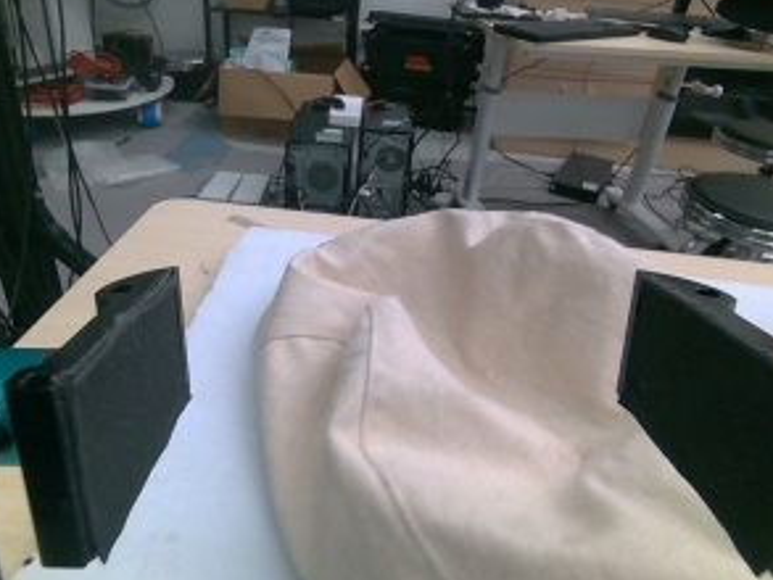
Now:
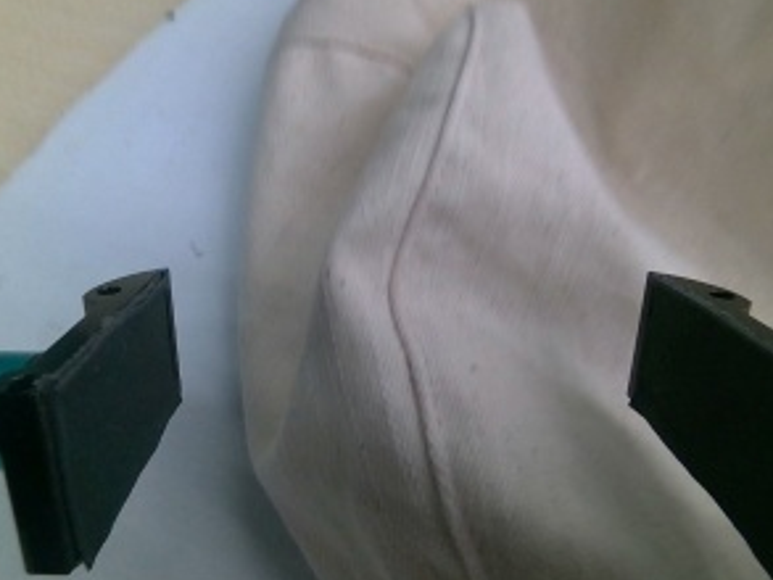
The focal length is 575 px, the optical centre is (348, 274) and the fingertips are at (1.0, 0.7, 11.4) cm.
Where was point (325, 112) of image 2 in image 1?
[300, 373]
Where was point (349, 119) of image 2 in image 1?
[314, 375]
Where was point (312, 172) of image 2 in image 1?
[300, 408]
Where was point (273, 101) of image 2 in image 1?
[266, 374]
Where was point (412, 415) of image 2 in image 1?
[385, 493]
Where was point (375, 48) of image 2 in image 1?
[319, 335]
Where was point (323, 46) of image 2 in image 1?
[289, 338]
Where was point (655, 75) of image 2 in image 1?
[478, 317]
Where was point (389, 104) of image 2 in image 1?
[335, 361]
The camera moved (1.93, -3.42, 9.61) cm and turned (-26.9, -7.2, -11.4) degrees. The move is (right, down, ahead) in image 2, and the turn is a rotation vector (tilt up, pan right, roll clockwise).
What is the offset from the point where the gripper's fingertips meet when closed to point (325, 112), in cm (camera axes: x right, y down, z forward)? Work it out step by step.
In image 1: (300, 373)
Lens distortion: small
With the camera's turn undone = (300, 373) rotated by (26.9, 7.2, 11.4) degrees = (382, 94)
Disparity in x = 382 - 325 = 57 px
Pixels from centre = 382 - 348 = 34 px
Depth = (focal length · move right - pixels from centre · move ahead) / disparity = (575 · 1.93 - 34 · 9.61) / 57 = (1109.75 - 326.74) / 57 = 783.01 / 57 = 13.7 cm
Right of the camera = (x - centre x) · depth / focal length = (325 - 348) · 13.7 / 575 = -0.5 cm
Down from the camera = (y - centre y) · depth / focal length = (112 - 274) · 13.7 / 575 = -3.9 cm
From the fingertips = (right, down, depth) - fingertips = (-0.5, -3.9, 13.7) - (1.0, 0.7, 11.4) = (-1.5, -4.6, 2.3) cm
Between the fingers? no
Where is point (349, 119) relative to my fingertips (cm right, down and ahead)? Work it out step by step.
In image 1: (314, 375)
Lens distortion: small
With the camera's turn undone = (314, 375) rotated by (26.9, 7.2, 11.4) degrees = (395, 99)
Disparity in x = 395 - 349 = 46 px
Pixels from centre = 395 - 348 = 47 px
Depth = (focal length · move right - pixels from centre · move ahead) / disparity = (575 · 1.93 - 47 · 9.61) / 46 = (1109.75 - 451.67) / 46 = 658.08 / 46 = 14.3 cm
Right of the camera = (x - centre x) · depth / focal length = (349 - 348) · 14.3 / 575 = 0.0 cm
Down from the camera = (y - centre y) · depth / focal length = (119 - 274) · 14.3 / 575 = -3.9 cm
From the fingertips = (right, down, depth) - fingertips = (0.0, -3.9, 14.3) - (1.0, 0.7, 11.4) = (-1.0, -4.6, 2.9) cm
Between the fingers? no
